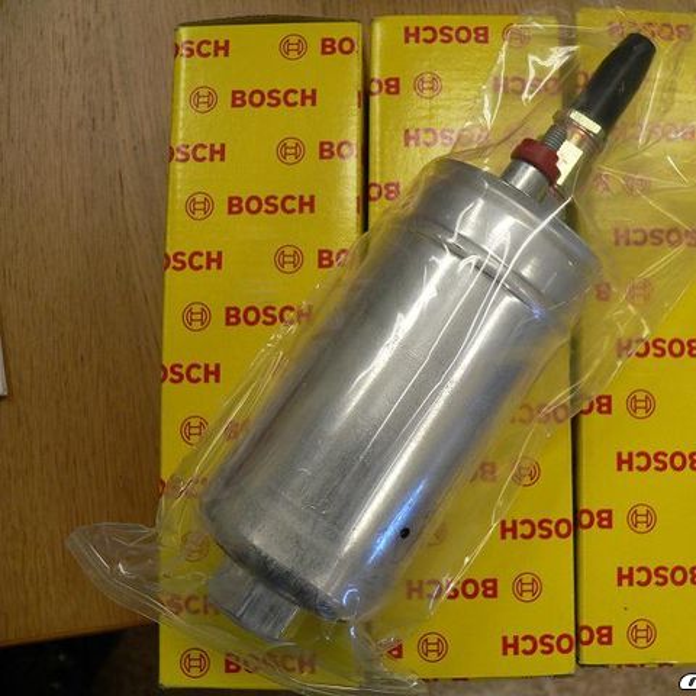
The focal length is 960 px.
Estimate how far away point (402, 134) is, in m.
0.324
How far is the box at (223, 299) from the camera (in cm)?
35.3
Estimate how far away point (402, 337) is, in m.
0.263
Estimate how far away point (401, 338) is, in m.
0.263
